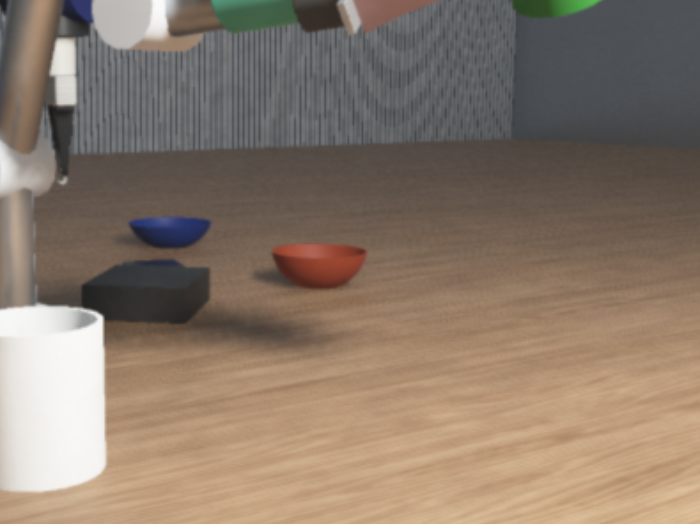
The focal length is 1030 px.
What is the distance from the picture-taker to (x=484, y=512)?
2.015 ft

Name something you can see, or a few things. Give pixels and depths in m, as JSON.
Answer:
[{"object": "bowl", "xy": [171, 236], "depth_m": 1.531}]

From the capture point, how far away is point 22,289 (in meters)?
0.931

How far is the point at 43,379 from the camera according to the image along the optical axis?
0.606 metres

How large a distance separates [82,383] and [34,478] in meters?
0.064

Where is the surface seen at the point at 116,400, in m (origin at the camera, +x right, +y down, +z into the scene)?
(-0.185, 0.110, 0.799)

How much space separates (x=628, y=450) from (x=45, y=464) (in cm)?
39.1

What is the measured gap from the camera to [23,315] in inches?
26.62

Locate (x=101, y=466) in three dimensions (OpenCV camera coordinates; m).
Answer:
(-0.160, 0.132, 0.653)

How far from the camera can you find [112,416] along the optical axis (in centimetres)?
76.0

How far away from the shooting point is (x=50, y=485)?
2.029 ft

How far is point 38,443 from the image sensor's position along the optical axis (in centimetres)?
61.1

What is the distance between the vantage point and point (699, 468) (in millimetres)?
701
